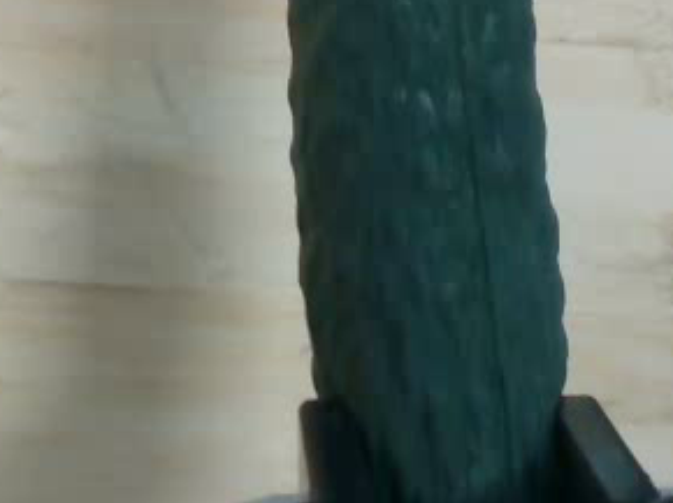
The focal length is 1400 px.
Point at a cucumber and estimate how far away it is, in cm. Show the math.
Pixel: (435, 290)
Edge pixels: (302, 238), (554, 219)
Size in pixels = sqrt((554 - 302)^2 + (238 - 219)^2) = 253 px
Real size ≈ 3.5 cm
Depth = focal length * real size / size in pixels = 1400 * 3.5 / 253 = 19.4 cm
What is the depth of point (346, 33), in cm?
19.7
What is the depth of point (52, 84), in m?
0.29
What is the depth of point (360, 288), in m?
0.19
